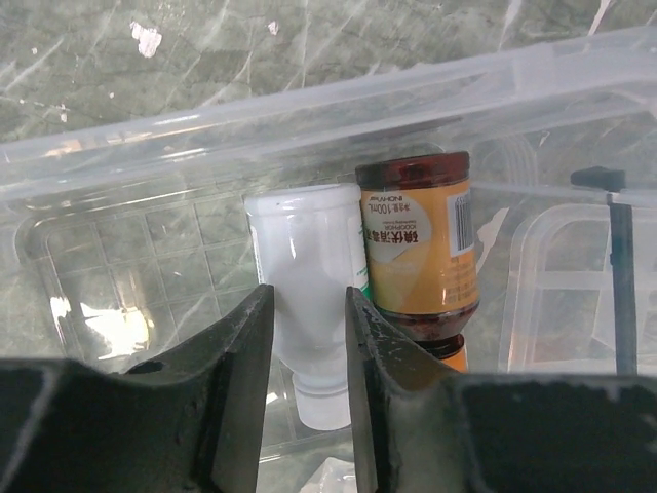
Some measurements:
I need the approach-axis distance from the fingertips to the white bottle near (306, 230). 1.6 centimeters
side-to-side offset of the white bottle from fingertips 0.9 centimeters left
